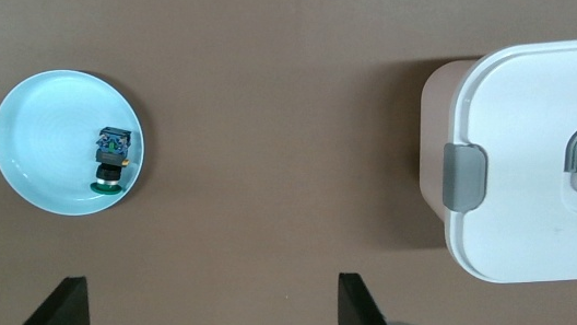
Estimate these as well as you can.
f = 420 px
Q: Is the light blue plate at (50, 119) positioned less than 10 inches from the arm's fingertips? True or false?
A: False.
